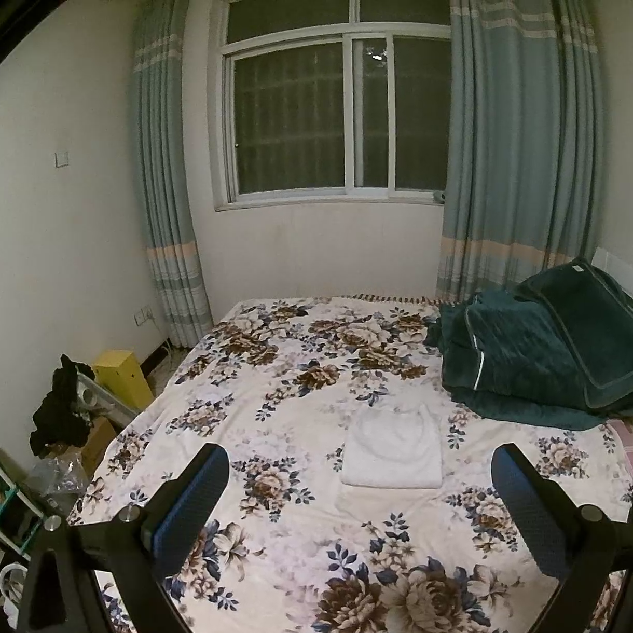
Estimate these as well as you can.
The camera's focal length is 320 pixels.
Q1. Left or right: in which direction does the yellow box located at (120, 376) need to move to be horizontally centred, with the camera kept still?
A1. Right

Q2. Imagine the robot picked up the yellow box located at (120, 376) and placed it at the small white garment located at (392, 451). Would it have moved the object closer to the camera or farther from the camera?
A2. Closer

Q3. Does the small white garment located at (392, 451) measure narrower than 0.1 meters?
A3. No

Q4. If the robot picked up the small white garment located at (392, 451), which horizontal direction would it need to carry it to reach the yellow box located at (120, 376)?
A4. Left

